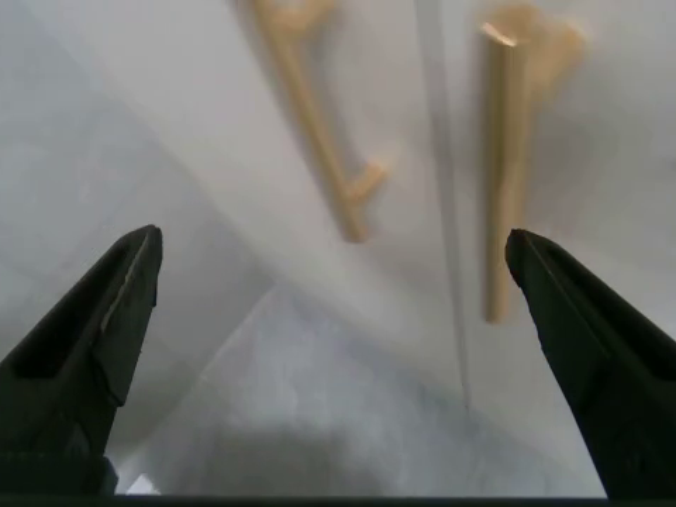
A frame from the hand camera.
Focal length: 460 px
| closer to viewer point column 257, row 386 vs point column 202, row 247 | Point column 202, row 247. |
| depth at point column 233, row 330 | 855 millimetres. |
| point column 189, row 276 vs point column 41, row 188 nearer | Point column 41, row 188. |
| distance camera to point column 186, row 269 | 694 millimetres. |
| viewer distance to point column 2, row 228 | 460 millimetres. |
